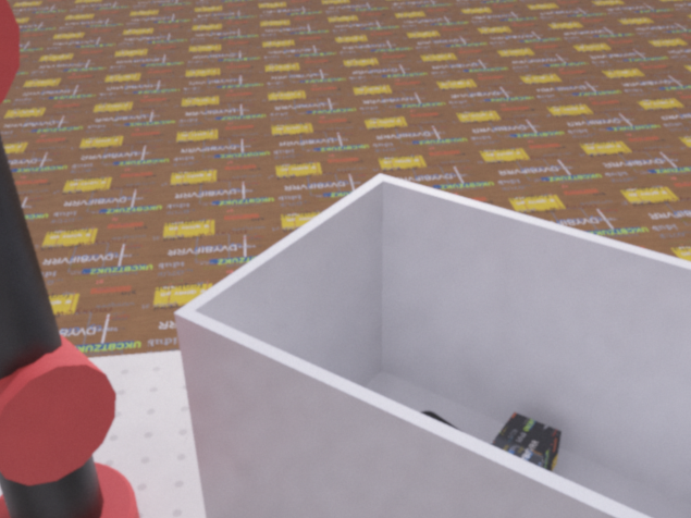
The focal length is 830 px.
<question>How much distance separates the camera from pixel (250, 372)?</question>
<answer>54.9 cm.</answer>
<question>Distance to pixel (607, 174) exceeds distance to pixel (365, 253) by how much?</question>
<answer>187.3 cm.</answer>
<question>the depth at pixel (192, 176)?</question>
<answer>267.2 cm.</answer>
<question>Find the depth of pixel (654, 445).</question>
<answer>69.7 cm.</answer>
<question>please estimate depth for pixel (256, 328)</question>
<answer>64.3 cm.</answer>
<question>From the camera, how far is pixel (368, 195)?</question>
<answer>72.6 cm.</answer>
<question>dist pixel (654, 445) to pixel (256, 328)?</question>
<answer>34.4 cm.</answer>
<question>How much is the distance from pixel (250, 372) to pixel (368, 195)?</question>
<answer>23.5 cm.</answer>
